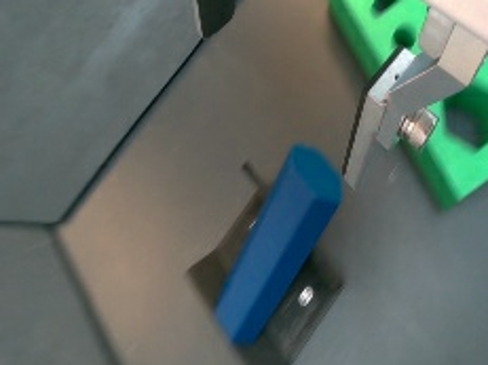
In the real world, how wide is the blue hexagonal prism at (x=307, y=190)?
4.6 centimeters
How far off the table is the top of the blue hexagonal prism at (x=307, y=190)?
12.9 centimeters
